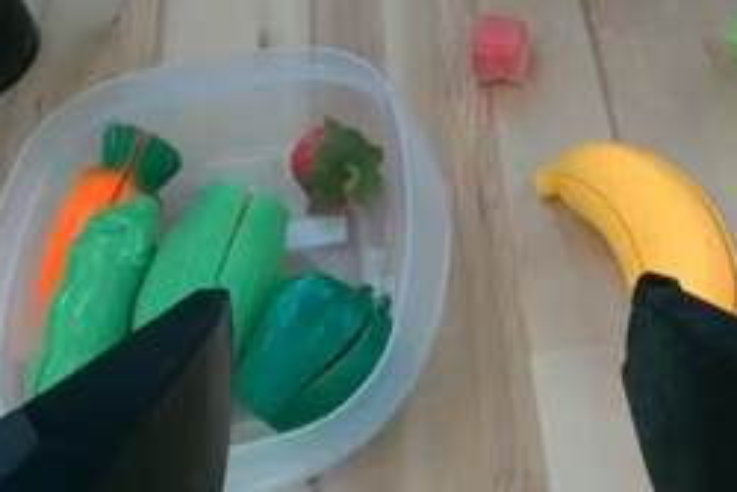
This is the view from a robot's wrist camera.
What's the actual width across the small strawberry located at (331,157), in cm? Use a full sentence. Side to side, the width of the small strawberry located at (331,157) is about 3.4 cm.
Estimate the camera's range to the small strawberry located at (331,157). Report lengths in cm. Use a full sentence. Seen from the camera, the small strawberry located at (331,157) lies at a depth of 35.9 cm.
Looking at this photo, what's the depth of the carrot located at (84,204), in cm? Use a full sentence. From the viewpoint of this photo, the carrot located at (84,204) is 36.7 cm away.
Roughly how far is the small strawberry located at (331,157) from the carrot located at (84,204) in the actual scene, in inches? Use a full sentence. The Euclidean distance from the small strawberry located at (331,157) to the carrot located at (84,204) measures 3.8 in.
